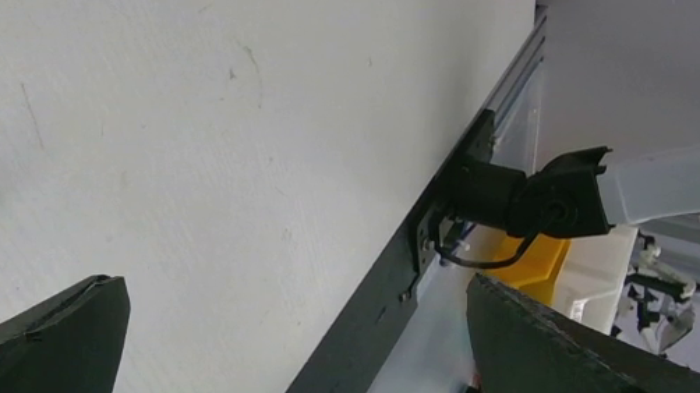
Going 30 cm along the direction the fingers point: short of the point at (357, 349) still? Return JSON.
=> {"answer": false}
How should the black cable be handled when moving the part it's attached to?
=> Gently, without pulling or pinching it.
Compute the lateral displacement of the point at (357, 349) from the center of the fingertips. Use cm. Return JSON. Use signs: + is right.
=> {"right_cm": 4.9}
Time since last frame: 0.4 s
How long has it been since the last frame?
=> 0.4 s
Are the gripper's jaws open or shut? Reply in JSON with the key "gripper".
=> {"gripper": "open"}
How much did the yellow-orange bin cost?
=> The photo can't tell.
